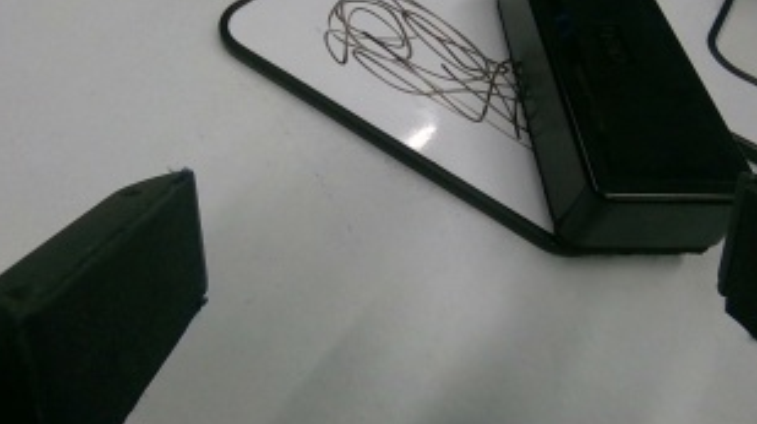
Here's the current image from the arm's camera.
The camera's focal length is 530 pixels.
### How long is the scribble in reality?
close to 81 mm

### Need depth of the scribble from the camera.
Estimated at 205 mm.

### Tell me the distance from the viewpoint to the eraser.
Looks like 156 mm.

